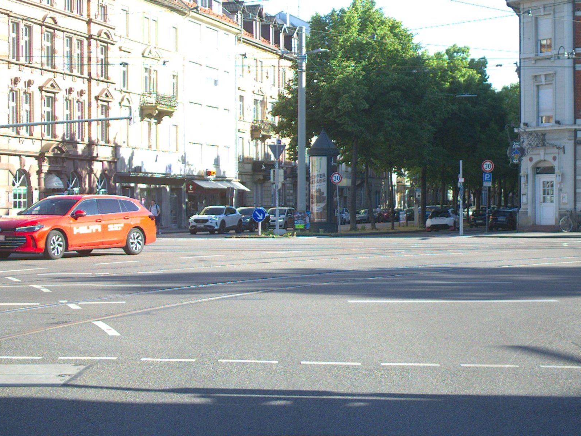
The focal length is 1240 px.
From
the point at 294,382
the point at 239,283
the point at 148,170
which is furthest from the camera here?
the point at 148,170

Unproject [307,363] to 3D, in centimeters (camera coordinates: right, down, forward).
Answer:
(15, 127, 1094)

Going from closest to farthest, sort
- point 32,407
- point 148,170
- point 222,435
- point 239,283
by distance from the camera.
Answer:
point 222,435 → point 32,407 → point 239,283 → point 148,170

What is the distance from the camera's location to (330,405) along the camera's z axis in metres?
8.87

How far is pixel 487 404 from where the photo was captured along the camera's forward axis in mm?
8963

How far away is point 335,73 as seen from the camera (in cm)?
6892

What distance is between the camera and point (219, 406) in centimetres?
875

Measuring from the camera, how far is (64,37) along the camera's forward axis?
69.5 meters

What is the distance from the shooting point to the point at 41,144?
66909 mm

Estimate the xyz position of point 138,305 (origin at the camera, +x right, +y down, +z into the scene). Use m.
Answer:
(-1.97, 1.12, 16.16)

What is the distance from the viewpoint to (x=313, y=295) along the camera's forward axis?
17721 millimetres

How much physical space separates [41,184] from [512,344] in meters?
57.0

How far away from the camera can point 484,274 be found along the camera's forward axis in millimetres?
22607

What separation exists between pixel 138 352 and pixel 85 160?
6135 centimetres

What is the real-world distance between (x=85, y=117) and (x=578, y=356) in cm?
6224

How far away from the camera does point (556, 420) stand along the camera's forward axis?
27.7 feet

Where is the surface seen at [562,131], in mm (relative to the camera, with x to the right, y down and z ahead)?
(12756, -4019, 58178)

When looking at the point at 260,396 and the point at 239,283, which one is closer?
the point at 260,396

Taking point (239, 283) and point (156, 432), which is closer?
point (156, 432)

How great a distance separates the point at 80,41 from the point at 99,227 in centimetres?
4468

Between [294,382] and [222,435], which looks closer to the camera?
[222,435]

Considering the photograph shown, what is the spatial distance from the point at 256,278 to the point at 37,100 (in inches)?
1887

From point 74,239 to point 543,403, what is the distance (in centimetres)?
2038
